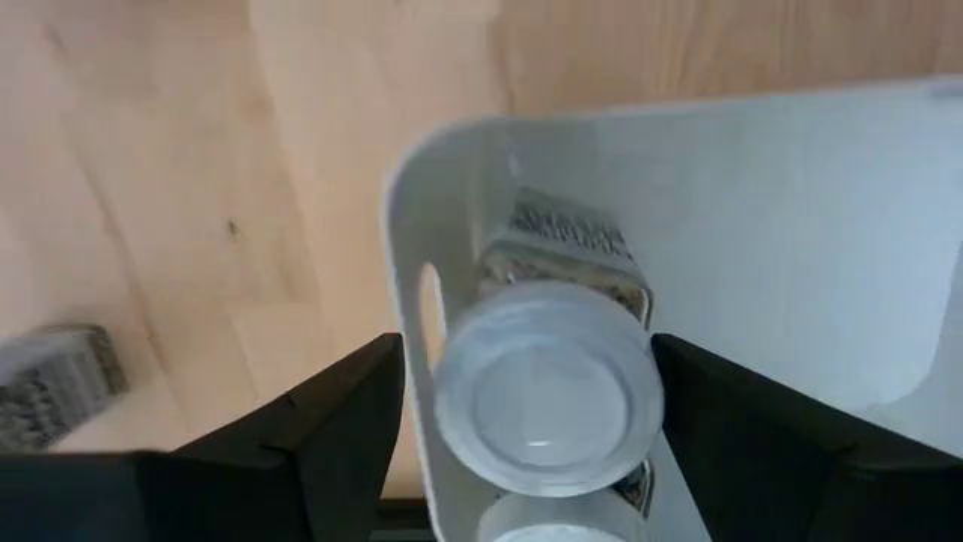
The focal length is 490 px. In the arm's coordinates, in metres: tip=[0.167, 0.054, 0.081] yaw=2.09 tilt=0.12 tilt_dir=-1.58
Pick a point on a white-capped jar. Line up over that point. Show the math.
White-capped jar: pixel (549, 386)
Where the gripper would land: (530, 361)
Gap right in the picture ≈ 0.004 m
Gap up in the picture ≈ 0.005 m, ignoring height (the point only appears below the landing spot because of the viewpoint)
Picture right, in the arm's axes = (cos(yaw), sin(yaw)) = (cos(2.09), sin(2.09)) = (-0.496, 0.868)
Picture up, in the arm's axes = (-sin(yaw), cos(yaw)) = (-0.868, -0.496)
Move = gap right × picture right + gap up × picture up = 0.004 × (-0.496, 0.868) + 0.005 × (-0.868, -0.496) = (-0.006, 0.001) m
Target = tip + move = (0.167, 0.054) + (-0.006, 0.001) = (0.161, 0.055) m
Length of the move = √((-0.006)² + 0.001²) = 0.006 m
Lined up before moving (within 0.02 m)? 0.006 < 0.02, so yes
